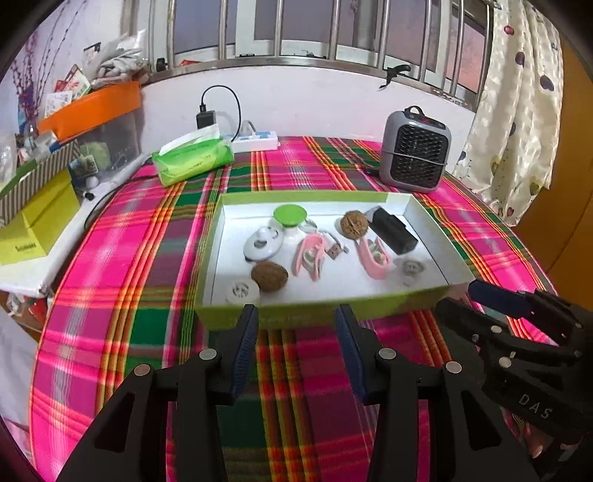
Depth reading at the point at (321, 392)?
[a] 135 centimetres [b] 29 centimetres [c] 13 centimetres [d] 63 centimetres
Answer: c
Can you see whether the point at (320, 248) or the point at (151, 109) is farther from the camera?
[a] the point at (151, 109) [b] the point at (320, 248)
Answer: a
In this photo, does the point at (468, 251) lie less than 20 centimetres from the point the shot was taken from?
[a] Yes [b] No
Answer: b
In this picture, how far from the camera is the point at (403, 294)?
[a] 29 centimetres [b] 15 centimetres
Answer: b
